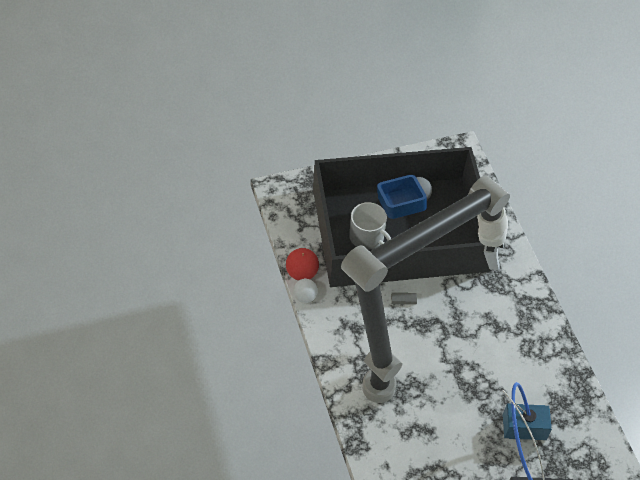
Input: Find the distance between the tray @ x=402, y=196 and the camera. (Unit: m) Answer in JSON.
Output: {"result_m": 2.76}
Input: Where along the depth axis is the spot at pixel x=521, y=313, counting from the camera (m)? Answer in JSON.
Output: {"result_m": 2.68}
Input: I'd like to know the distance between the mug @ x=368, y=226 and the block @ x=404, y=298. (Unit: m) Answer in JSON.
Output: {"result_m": 0.23}
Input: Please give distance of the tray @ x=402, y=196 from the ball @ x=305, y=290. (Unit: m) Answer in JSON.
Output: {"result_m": 0.36}
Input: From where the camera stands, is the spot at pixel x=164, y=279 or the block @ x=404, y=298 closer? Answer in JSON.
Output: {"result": "block @ x=404, y=298"}
